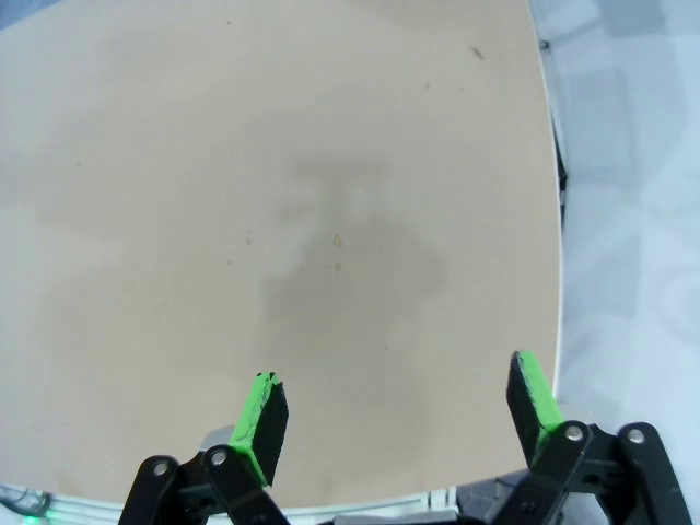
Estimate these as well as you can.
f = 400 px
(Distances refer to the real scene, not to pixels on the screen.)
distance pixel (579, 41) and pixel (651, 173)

I'd say 45.5 cm.

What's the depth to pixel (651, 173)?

About 73.0 cm from the camera.

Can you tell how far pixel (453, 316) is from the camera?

35.0 cm.

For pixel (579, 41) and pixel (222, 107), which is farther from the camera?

The farther one is pixel (579, 41).

